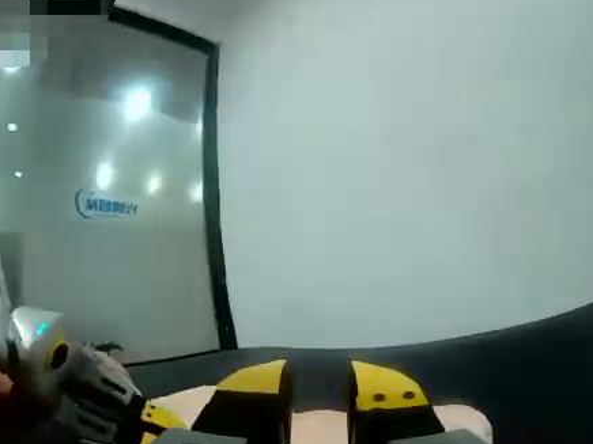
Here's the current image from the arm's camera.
When you look at this photo, can you tell me which of the two, the spot at pixel <180, 30> or the spot at pixel <275, 279>, is positioned farther away from the camera that took it?
spot at pixel <180, 30>
Which is farther away in this picture, the spot at pixel <248, 379> or the spot at pixel <207, 217>?
spot at pixel <207, 217>
depth from camera for the spot at pixel <216, 167>
Report lengths in metres. No need to be exact.
1.2
Looking at this photo, what's the depth of the spot at pixel <210, 102>? Report lengths in metres. No need to be exact.
1.3
Guess how far the spot at pixel <207, 151> is from the lens. Report lengths in metres. No need to be exact.
1.2
